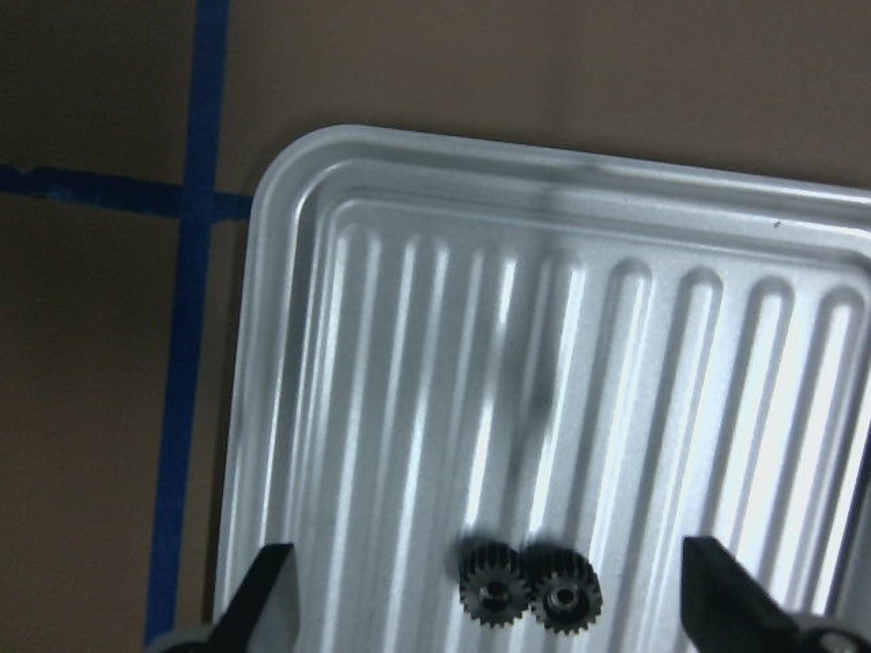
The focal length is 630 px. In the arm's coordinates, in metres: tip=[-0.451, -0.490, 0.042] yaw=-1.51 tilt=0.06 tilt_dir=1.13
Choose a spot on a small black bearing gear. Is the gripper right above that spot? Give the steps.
Small black bearing gear: at (494, 588)
Going straight down, the gripper lands at: (482, 500)
Offset right in the picture ≈ 0.004 m
Offset up in the picture ≈ -0.024 m
Picture right, in the arm's axes = (cos(yaw), sin(yaw)) = (cos(-1.51), sin(-1.51)) = (0.061, -0.998)
Picture up, in the arm's axes = (-sin(yaw), cos(yaw)) = (0.998, 0.061)
Move = offset right × picture right + offset up × picture up = 0.004 × (0.061, -0.998) + (-0.024) × (0.998, 0.061) = (-0.024, -0.005) m
New position = tip + move = (-0.451, -0.490) + (-0.024, -0.005) = (-0.475, -0.495) m
Length of the move = √((-0.024)² + (-0.005)²) = 0.025 m
Lined up (within 0.02 m)? 0.025 ≥ 0.02, so no
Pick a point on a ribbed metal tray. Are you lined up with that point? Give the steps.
Ribbed metal tray: at (519, 346)
Going straight down, the gripper lands at: (482, 500)
Offset right in the picture ≈ 0.012 m
Offset up in the picture ≈ 0.049 m
Picture right, in the arm's axes = (cos(yaw), sin(yaw)) = (cos(-1.51), sin(-1.51)) = (0.061, -0.998)
Picture up, in the arm's axes = (-sin(yaw), cos(yaw)) = (0.998, 0.061)
Move = offset right × picture right + offset up × picture up = 0.012 × (0.061, -0.998) + 0.049 × (0.998, 0.061) = (0.050, -0.009) m
New position = tip + move = (-0.451, -0.490) + (0.050, -0.009) = (-0.401, -0.499) m
Length of the move = √(0.050² + (-0.009)²) = 0.051 m
Lined up (within 0.02 m)? 0.051 ≥ 0.02, so no
